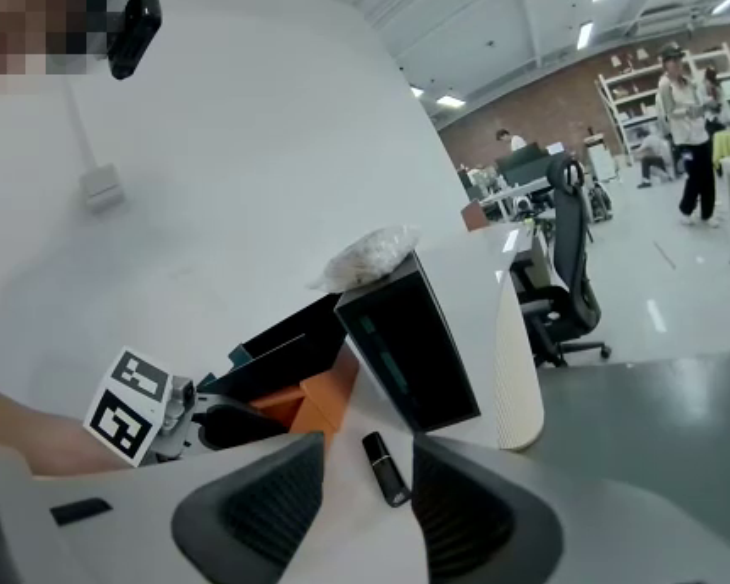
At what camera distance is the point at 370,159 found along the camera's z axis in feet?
3.598

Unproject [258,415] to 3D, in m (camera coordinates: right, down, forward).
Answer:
(-0.133, 0.152, 0.282)

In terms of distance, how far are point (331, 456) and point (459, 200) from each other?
181.8 centimetres

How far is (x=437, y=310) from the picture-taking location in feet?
0.591

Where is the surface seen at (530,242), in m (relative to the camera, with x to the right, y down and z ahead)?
(0.980, -0.303, 1.358)

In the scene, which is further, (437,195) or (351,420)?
(437,195)

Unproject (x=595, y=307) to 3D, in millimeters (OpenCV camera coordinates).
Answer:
(1079, 54, 958)

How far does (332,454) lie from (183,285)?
515 millimetres

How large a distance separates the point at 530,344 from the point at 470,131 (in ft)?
16.839

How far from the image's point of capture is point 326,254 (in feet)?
2.727

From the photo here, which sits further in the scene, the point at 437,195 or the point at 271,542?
the point at 437,195

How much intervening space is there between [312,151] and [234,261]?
20.57 inches

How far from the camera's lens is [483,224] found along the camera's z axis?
1.889 meters

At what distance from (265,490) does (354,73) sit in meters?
1.685

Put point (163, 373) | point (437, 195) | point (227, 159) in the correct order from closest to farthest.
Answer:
1. point (163, 373)
2. point (227, 159)
3. point (437, 195)

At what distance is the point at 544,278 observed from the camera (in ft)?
4.583

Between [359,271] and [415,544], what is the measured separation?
211mm

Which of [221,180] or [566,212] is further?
[566,212]

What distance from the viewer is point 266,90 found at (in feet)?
2.545

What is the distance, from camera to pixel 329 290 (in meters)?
0.237

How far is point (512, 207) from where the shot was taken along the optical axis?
3.623 metres

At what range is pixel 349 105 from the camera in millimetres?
1082

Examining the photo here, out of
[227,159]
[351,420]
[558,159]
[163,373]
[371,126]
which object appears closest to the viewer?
[163,373]
